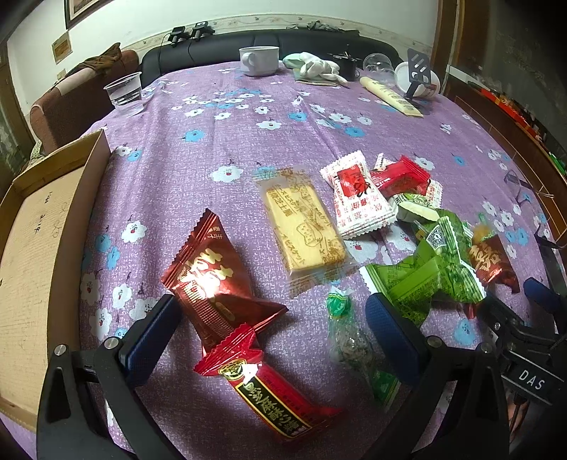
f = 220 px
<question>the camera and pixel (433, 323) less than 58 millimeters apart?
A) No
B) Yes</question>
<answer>A</answer>
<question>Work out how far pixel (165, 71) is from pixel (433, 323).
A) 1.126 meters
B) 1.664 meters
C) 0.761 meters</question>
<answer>B</answer>
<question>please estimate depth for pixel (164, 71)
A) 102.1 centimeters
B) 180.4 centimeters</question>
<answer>A</answer>
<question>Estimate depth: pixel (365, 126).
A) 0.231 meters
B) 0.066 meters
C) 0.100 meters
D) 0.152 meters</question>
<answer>A</answer>
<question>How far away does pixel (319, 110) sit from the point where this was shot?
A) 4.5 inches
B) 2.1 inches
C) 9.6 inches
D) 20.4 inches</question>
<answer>C</answer>
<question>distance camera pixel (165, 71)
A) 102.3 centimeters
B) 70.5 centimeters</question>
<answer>A</answer>
